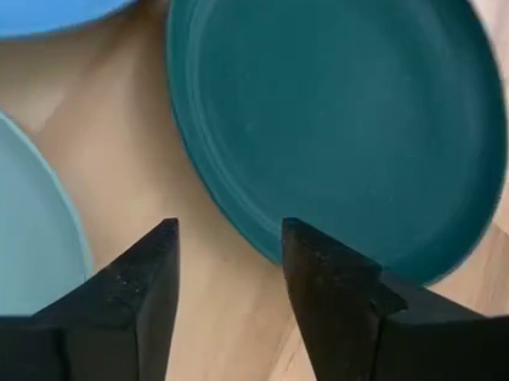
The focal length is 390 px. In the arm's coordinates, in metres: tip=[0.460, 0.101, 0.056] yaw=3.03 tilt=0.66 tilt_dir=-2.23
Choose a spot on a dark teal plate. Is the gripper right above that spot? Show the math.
Dark teal plate: at (337, 89)
Spot straight below the gripper: (167, 234)
Gap right in the image ≈ 0.090 m
Gap up in the image ≈ 0.077 m
Image right, in the arm's axes = (cos(yaw), sin(yaw)) = (cos(3.03), sin(3.03)) = (-0.994, 0.111)
Image up, in the arm's axes = (-sin(yaw), cos(yaw)) = (-0.111, -0.994)
Move = gap right × image right + gap up × image up = 0.090 × (-0.994, 0.111) + 0.077 × (-0.111, -0.994) = (-0.098, -0.067) m
Target = tip + move = (0.460, 0.101) + (-0.098, -0.067) = (0.362, 0.034) m
Length of the move = √((-0.098)² + (-0.067)²) = 0.119 m
Lined up (within 0.02 m)? 0.119 ≥ 0.02, so no
